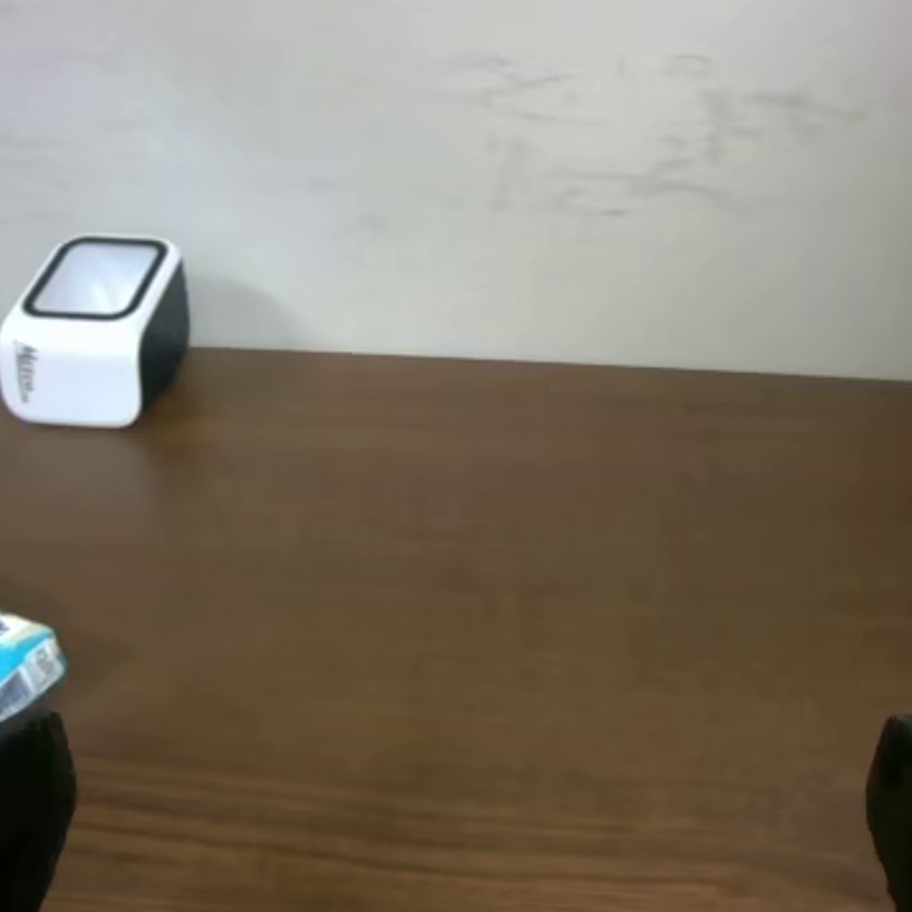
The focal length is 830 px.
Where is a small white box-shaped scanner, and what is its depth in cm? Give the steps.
Pixel: (100, 325)
Edges: (1, 331), (188, 331)
Apparent span = 188 - 1 = 187 px
Physical span: about 11.7 cm
Depth = focal length * physical span / apparent span = 830 * 11.7 / 187 = 51.9 cm
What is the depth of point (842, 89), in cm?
53.6
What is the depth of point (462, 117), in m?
0.556
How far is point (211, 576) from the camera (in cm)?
39.1
